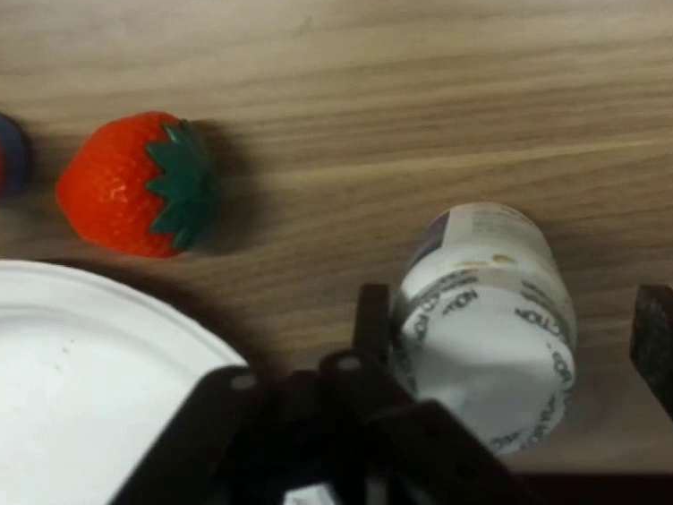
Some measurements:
(1) Give the depth of the red strawberry near (120, 189) relative to the camera.
Solution: 19.3 cm
(2) Who is nearer to the camera, pixel (583, 170) or pixel (2, 81)?
Solution: pixel (583, 170)
(3) how far is the red strawberry near (120, 189) from pixel (121, 453) in real life
Solution: 12.3 cm
(4) Which has the larger distance to the camera, pixel (634, 240) or pixel (121, 453)?
Solution: pixel (121, 453)
(5) For this image, is pixel (330, 17) less than 10 cm away from the camera?
Solution: no
(6) If you measured straight from pixel (634, 240) to pixel (342, 225) with a ruler, what would you get?
Solution: 9.7 cm
